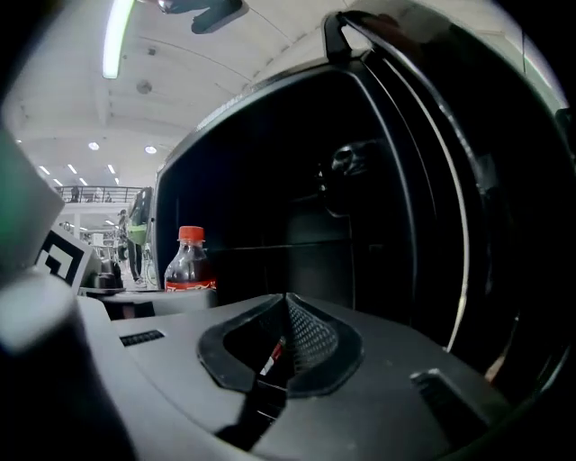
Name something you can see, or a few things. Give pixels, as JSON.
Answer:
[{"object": "fridge door", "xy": [486, 181]}, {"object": "bottle", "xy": [190, 264]}]

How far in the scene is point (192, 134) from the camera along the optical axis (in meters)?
0.145
